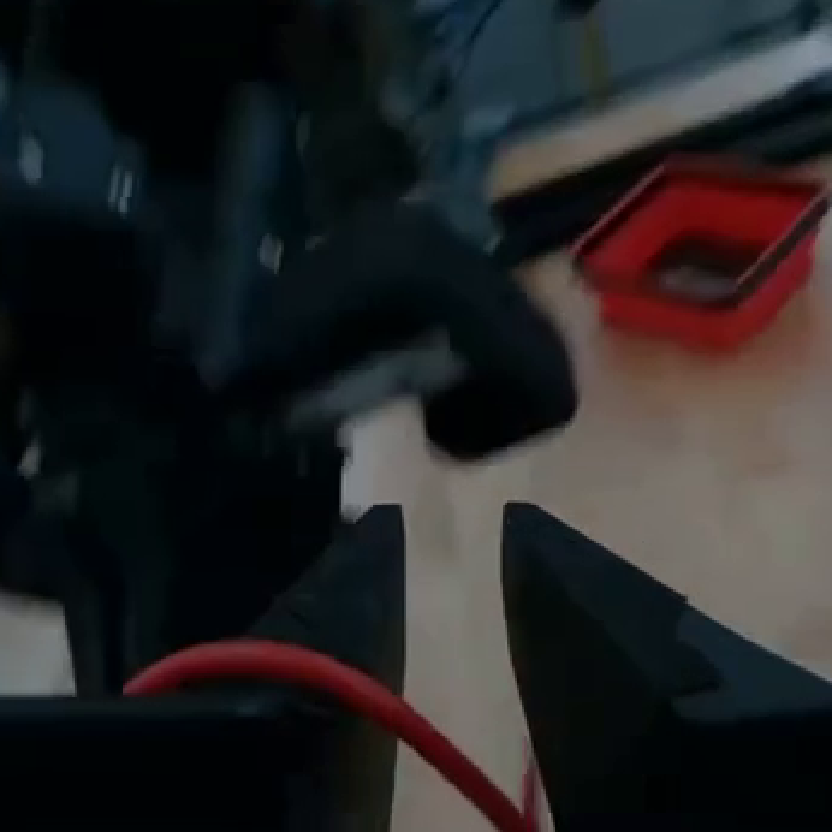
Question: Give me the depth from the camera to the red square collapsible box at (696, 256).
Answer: Approx. 0.502 meters

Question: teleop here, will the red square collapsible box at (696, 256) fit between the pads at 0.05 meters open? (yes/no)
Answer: No

